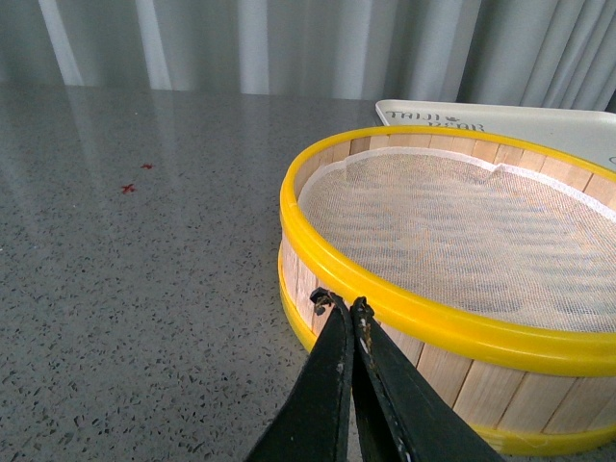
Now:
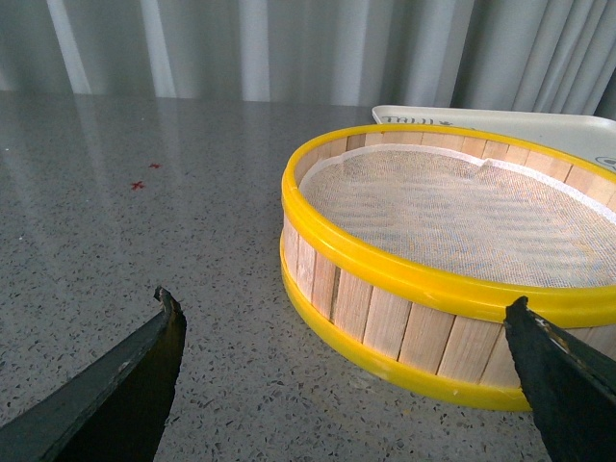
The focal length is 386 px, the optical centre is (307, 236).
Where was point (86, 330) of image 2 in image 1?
[67, 358]
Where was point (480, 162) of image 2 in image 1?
[492, 167]
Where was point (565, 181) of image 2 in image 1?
[584, 190]
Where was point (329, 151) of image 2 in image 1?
[331, 156]
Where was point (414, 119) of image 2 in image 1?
[419, 115]
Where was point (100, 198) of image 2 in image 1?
[88, 203]
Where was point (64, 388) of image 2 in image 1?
on the gripper
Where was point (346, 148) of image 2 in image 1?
[350, 152]
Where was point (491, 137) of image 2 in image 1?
[504, 140]
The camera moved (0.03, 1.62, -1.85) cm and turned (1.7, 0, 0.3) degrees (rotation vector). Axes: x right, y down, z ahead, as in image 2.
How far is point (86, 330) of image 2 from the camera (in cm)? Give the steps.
Match in image 1: (67, 358)
Lens distortion: small
Without the rotation = (67, 358) rotated by (-1.7, 0, -0.3) degrees = (65, 372)
Disparity in y = 372 - 330 = 42 px
Pixels from centre = 372 - 236 = 136 px
Depth = (focal length × move down - pixels from centre × move ahead) / disparity = (386 × 1.62 - 136 × (-1.85)) / 42 = (625.32 - (-251.6)) / 42 = 876.92 / 42 = 20.9 cm
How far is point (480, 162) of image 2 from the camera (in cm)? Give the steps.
Match in image 1: (492, 167)
Lens distortion: small
Without the rotation = (492, 167) rotated by (-1.7, 0, -0.3) degrees = (491, 178)
Disparity in y = 178 - 162 = 16 px
Pixels from centre = 178 - 236 = -58 px
Depth = (focal length × move down - pixels from centre × move ahead) / disparity = (386 × 1.62 - (-58) × (-1.85)) / 16 = (625.32 - 107.3) / 16 = 518.02 / 16 = 32.4 cm
